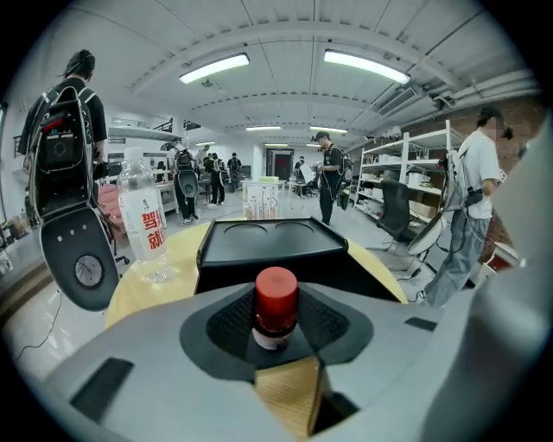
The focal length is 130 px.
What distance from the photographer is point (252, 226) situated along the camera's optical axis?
0.872ft

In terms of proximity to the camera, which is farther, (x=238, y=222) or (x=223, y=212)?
(x=223, y=212)

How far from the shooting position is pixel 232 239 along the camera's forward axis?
0.706 ft

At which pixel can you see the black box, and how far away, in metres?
(270,243), 0.213 metres

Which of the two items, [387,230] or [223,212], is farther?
[223,212]

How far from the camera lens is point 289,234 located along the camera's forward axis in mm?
248

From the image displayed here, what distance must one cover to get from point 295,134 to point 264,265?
5.366 metres

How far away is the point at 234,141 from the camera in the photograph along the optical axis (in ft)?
14.633

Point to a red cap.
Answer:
[275,300]

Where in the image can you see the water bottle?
(144, 220)

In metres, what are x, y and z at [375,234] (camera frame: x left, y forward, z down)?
(-1.946, 2.213, 0.265)

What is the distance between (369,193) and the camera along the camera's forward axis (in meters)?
3.241

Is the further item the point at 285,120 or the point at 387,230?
the point at 285,120

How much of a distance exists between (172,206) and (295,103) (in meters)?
3.858

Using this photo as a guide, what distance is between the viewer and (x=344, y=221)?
9.265 feet

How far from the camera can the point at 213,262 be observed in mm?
158

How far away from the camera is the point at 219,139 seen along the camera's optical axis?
4.454 meters

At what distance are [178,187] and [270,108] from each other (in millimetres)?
3284

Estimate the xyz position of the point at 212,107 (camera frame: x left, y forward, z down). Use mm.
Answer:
(1755, 2708, -3140)
